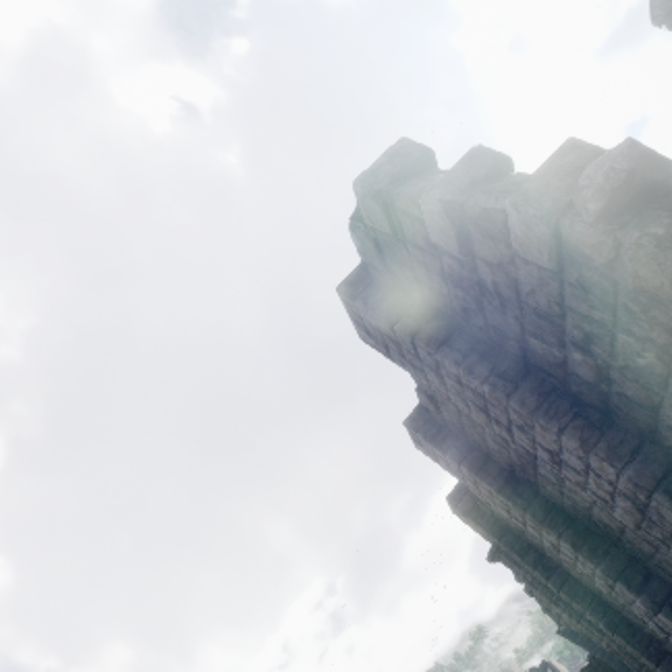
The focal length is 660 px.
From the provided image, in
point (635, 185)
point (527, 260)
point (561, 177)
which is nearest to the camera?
point (635, 185)

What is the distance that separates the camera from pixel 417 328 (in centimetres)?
757

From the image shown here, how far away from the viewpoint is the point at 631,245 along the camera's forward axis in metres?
4.18

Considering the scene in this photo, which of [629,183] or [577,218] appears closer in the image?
[629,183]

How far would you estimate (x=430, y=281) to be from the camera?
7.03m

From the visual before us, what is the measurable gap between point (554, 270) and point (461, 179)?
120cm

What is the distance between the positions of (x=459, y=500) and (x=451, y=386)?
8.72 metres

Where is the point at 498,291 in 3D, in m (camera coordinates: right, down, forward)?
(1.52, -0.40, 6.04)

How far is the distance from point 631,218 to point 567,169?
78 centimetres

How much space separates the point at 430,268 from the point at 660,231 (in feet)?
9.93

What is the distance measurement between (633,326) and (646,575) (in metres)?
6.10

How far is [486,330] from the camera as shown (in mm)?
6925

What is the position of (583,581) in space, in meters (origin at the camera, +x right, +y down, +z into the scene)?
(5.26, 5.18, 13.41)

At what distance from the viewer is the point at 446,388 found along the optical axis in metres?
8.11

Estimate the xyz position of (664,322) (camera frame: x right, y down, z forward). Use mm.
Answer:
(2314, -88, 4514)

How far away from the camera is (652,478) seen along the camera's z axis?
5.88m

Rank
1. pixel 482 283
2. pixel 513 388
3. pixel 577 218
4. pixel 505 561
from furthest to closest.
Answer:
pixel 505 561
pixel 513 388
pixel 482 283
pixel 577 218

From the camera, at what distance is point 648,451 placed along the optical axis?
6031 millimetres

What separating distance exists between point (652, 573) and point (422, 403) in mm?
4307

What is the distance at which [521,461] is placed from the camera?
381 inches

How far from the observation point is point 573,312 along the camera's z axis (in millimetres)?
5324

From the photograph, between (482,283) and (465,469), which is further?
(465,469)

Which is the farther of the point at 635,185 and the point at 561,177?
the point at 561,177
